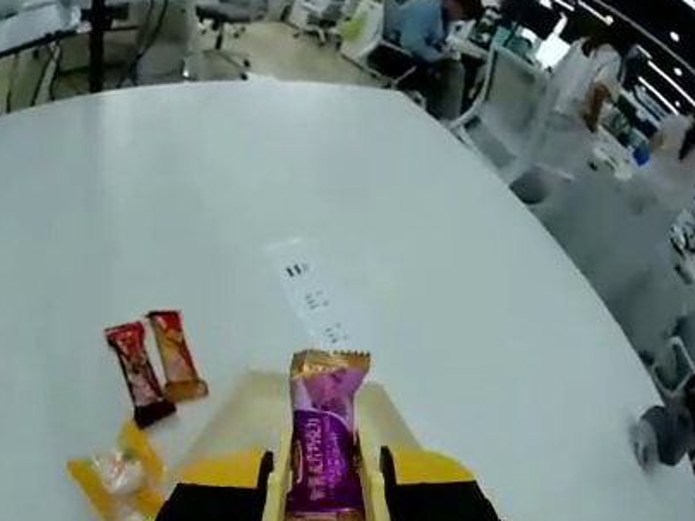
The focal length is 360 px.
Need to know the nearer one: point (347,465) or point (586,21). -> Point (347,465)
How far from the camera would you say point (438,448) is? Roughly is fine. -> 31 centimetres
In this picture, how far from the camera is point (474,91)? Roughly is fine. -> 350 centimetres
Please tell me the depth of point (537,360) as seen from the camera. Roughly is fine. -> 44 centimetres
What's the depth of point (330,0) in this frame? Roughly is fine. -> 338 centimetres
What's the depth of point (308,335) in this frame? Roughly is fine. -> 35 centimetres
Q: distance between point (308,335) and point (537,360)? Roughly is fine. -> 33 centimetres
